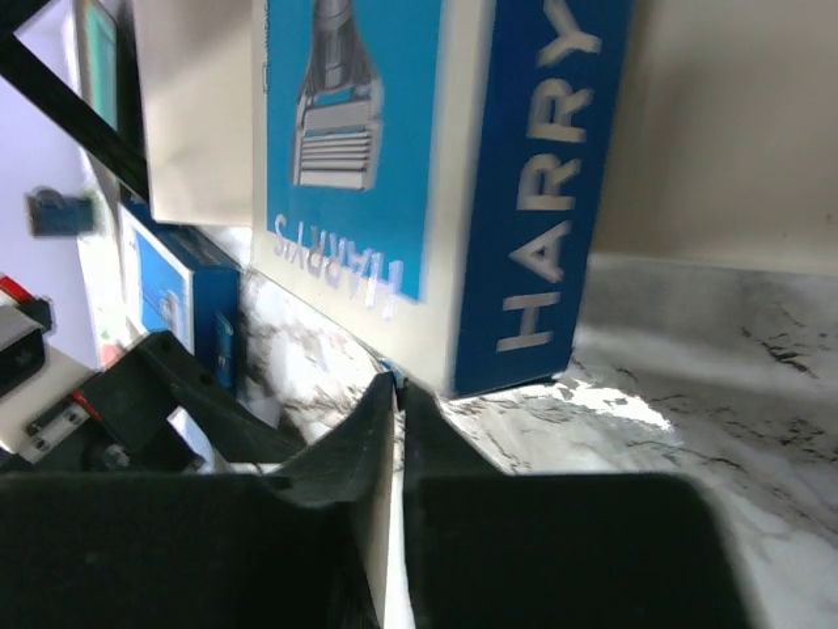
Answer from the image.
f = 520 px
**Estimate the straight-line distance from the gripper tips to the blue box at pixel [432, 140].
(A) 15 cm (B) 8 cm**
(B)

